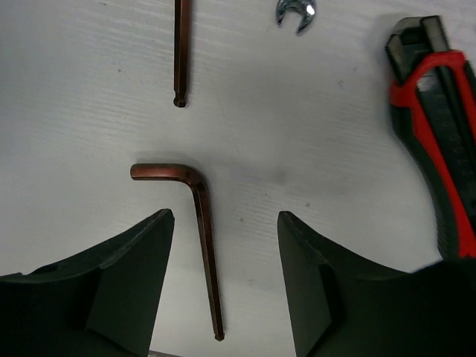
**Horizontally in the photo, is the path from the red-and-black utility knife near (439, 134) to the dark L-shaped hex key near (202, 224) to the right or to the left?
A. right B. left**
B.

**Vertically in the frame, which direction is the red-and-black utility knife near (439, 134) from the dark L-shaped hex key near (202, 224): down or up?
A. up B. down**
A.

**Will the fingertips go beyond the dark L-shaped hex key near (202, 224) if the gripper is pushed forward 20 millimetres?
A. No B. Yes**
B.

